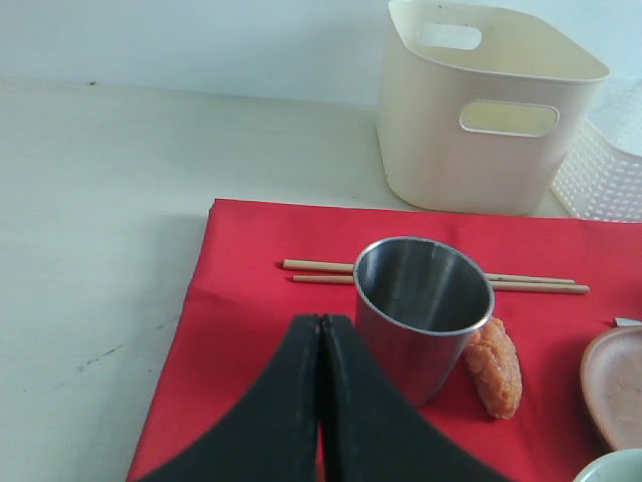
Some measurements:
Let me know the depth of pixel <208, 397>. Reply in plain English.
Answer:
Around 282 mm.
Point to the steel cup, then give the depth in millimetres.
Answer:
<422, 301>, 318 mm
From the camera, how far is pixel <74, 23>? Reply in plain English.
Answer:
It's about 606 mm away.
